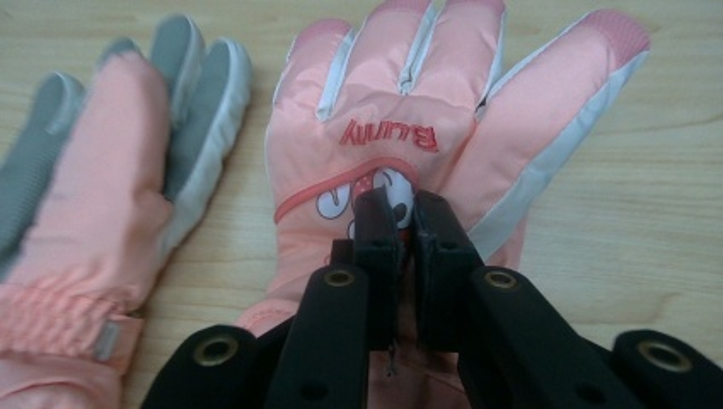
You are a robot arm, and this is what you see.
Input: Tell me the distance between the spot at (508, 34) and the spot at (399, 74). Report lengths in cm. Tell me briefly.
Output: Around 13.4cm, point to point.
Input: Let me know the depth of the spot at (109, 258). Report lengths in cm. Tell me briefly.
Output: About 13.2cm from the camera.
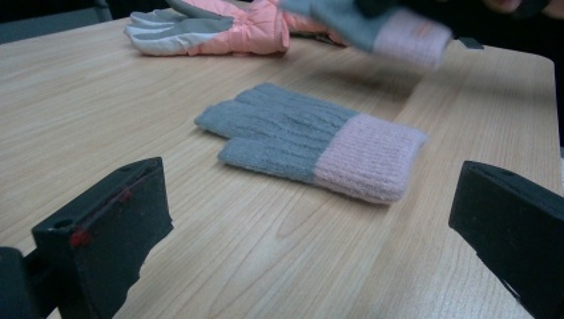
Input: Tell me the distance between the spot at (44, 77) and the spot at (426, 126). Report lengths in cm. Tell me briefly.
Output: Around 37.9cm, point to point.
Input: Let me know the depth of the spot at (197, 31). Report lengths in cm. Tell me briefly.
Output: About 33.7cm from the camera.
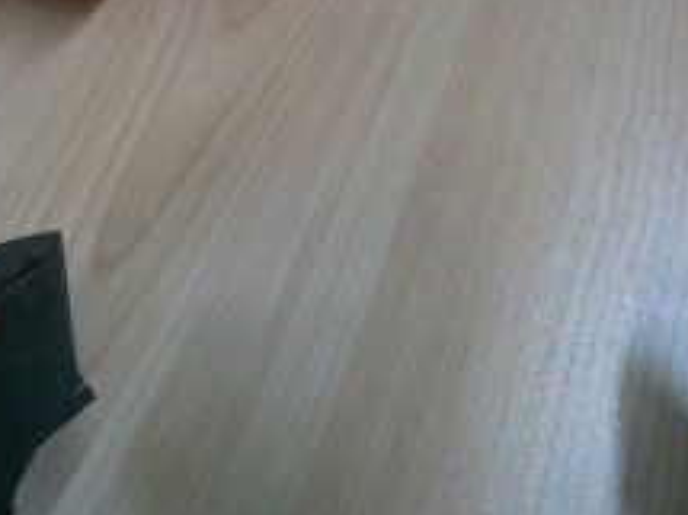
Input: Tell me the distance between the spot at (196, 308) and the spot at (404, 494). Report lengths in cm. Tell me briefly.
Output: Around 4.5cm, point to point.
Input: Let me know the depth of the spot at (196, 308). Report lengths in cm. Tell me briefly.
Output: About 11.7cm from the camera.
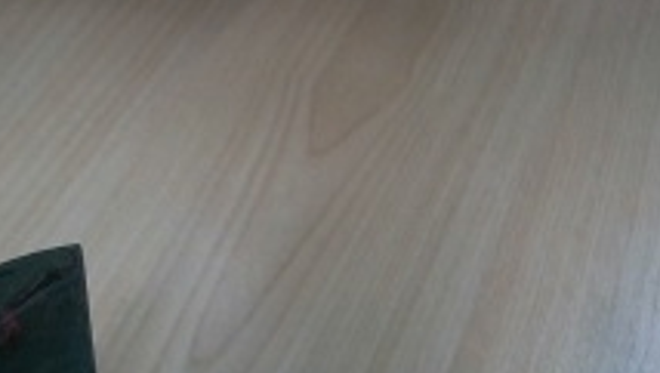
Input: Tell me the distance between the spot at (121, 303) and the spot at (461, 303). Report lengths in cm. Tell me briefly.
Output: Around 7.2cm, point to point.
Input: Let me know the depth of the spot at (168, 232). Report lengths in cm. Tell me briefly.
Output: About 15.4cm from the camera.
